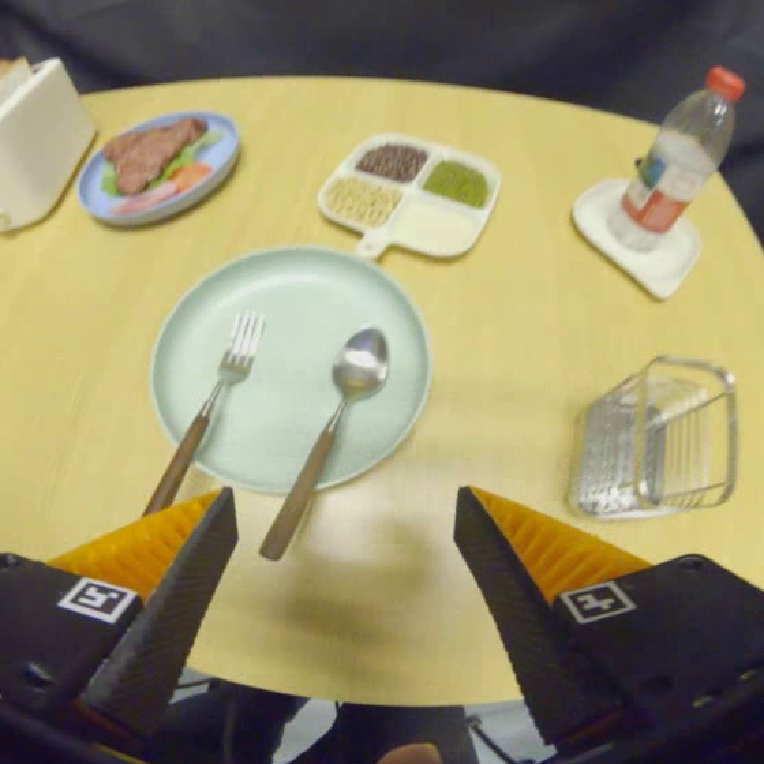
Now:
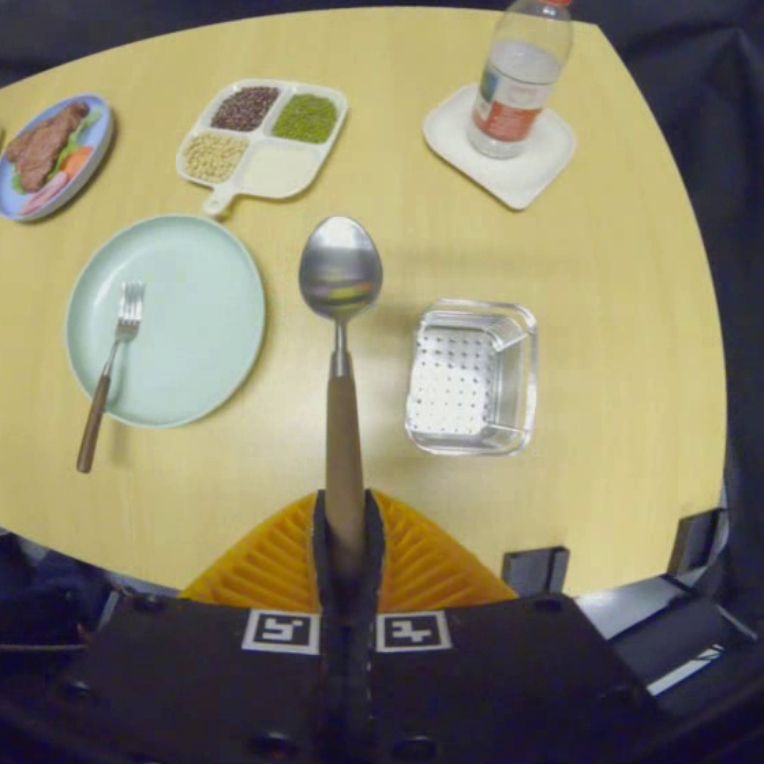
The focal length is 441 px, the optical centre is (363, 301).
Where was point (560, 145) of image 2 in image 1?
[686, 245]
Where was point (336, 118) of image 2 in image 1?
[489, 188]
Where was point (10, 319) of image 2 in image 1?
[61, 329]
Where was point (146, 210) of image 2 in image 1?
[273, 243]
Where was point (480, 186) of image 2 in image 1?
[626, 273]
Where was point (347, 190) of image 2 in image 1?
[500, 260]
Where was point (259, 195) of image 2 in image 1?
[415, 250]
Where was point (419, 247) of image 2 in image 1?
[571, 326]
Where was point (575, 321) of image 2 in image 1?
[707, 403]
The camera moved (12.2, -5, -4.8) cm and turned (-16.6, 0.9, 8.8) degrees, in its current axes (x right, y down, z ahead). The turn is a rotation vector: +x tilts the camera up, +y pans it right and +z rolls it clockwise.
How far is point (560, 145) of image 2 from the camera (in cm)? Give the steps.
Match in image 1: (686, 245)
Lens distortion: too large to triangulate
Depth: about 39.5 cm
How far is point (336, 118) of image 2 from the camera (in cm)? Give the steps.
Match in image 1: (489, 188)
Lens distortion: too large to triangulate
Depth: about 42.2 cm
